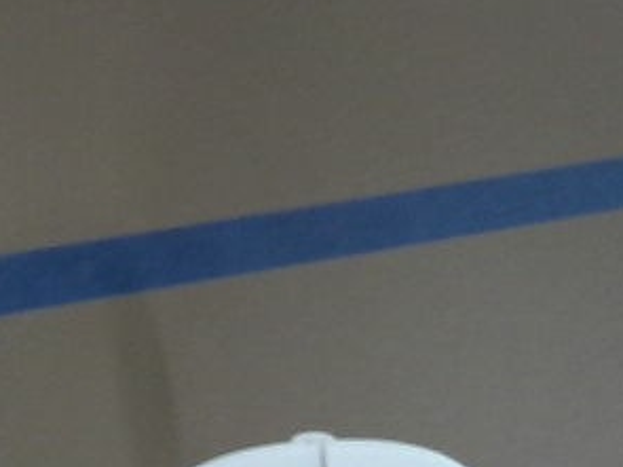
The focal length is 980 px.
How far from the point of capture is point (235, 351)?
17.7cm

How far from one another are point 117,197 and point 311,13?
47 millimetres

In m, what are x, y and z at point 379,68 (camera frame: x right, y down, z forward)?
(0.012, -0.030, 0.180)

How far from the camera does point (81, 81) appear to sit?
0.16m

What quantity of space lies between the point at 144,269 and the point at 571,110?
8.7 centimetres

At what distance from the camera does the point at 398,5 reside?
180 millimetres

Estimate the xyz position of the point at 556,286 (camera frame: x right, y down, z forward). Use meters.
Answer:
(0.048, 0.010, 0.196)

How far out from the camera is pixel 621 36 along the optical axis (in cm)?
19.4

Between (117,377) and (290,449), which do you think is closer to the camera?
(290,449)

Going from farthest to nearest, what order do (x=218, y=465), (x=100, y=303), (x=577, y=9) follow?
1. (x=577, y=9)
2. (x=100, y=303)
3. (x=218, y=465)

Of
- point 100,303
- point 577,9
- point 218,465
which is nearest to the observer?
point 218,465

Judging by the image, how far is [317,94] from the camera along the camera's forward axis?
17.7 cm

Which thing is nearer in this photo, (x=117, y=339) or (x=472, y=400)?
(x=117, y=339)

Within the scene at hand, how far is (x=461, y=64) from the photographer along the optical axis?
7.27 inches

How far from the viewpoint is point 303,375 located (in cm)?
18.2

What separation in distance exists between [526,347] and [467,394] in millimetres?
15

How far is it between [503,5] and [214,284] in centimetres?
7.5

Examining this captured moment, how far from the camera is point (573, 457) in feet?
0.66

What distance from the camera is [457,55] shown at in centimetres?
18.4

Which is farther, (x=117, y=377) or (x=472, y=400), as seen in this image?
(x=472, y=400)

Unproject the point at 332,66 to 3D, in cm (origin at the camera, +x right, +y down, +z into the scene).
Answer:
(0.4, -3.0, 17.7)

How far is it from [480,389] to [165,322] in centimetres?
6.4

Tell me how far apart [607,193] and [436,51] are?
0.150ft
